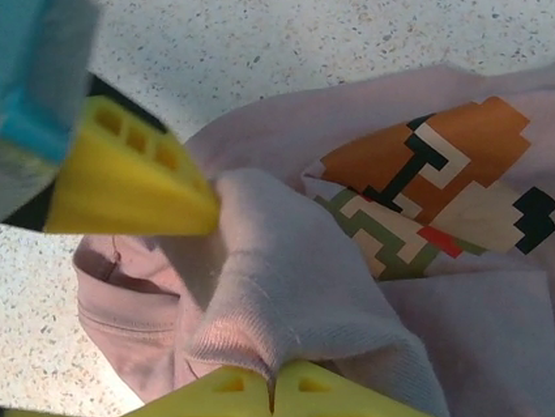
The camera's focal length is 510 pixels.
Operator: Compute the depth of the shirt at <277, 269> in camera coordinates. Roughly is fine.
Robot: I'd estimate 111 millimetres.
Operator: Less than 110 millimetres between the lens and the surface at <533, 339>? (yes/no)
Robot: No
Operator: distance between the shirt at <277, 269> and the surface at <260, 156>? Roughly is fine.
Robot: About 189 millimetres, straight-line.
